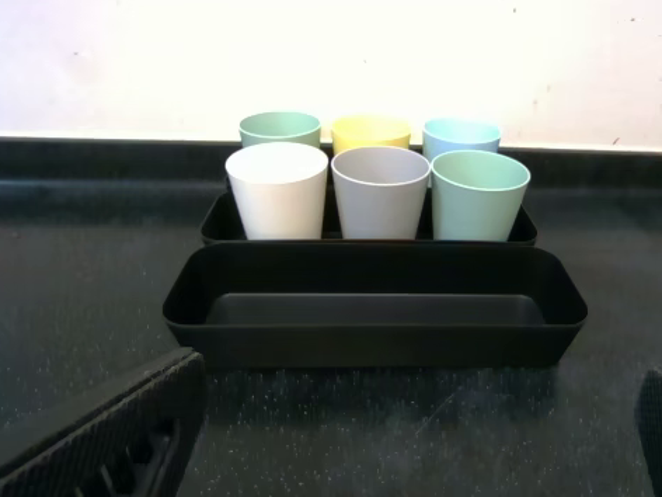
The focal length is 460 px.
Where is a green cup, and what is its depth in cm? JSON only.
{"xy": [484, 171], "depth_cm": 37.3}
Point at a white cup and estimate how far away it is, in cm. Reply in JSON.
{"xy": [275, 169], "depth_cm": 36.5}
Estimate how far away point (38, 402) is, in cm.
25.9
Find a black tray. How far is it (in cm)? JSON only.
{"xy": [278, 305], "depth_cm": 33.3}
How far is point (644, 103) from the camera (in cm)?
48.2
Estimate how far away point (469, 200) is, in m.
0.32
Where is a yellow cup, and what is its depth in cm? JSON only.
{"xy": [359, 127], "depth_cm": 43.0}
